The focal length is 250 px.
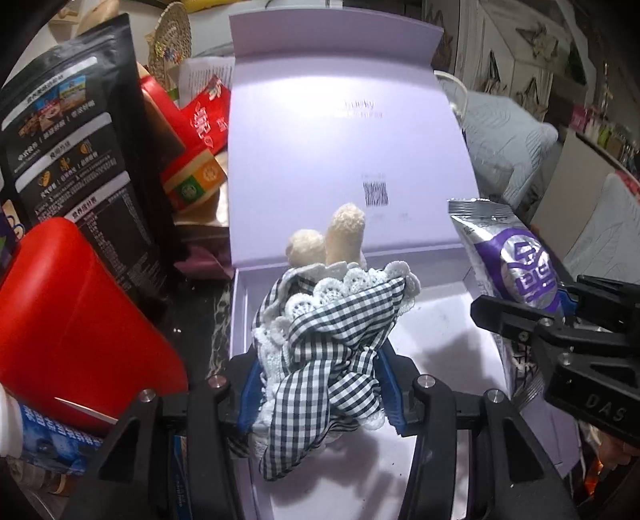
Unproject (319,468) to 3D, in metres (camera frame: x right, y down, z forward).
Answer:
(0.001, 0.133, 0.126)

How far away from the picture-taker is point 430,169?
18.7 centimetres

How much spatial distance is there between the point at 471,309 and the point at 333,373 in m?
0.090

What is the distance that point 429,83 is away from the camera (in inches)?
7.52

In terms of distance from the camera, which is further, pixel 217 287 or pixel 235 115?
pixel 217 287

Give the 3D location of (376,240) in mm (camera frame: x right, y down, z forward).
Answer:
(43, -22, 180)

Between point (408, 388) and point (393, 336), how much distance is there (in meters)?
0.125

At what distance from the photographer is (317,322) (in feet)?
0.275

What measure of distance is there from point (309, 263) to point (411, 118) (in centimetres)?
18.7

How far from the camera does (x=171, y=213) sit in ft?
0.587

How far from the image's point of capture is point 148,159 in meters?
0.138

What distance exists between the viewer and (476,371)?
16.7 cm

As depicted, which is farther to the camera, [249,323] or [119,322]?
[249,323]

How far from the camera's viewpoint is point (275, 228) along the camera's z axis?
6.83 inches

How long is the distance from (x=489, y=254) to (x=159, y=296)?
10.10 inches

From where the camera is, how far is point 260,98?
17.4 cm

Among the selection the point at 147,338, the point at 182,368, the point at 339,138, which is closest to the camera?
the point at 147,338

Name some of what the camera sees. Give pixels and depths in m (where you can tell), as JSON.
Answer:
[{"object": "black printed pouch", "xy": [77, 131]}, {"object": "soft toy", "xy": [327, 340], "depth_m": 0.085}, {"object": "red container", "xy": [77, 319]}, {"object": "lilac box", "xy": [441, 319], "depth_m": 0.203}, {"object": "raised lid", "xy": [343, 131], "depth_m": 0.180}]
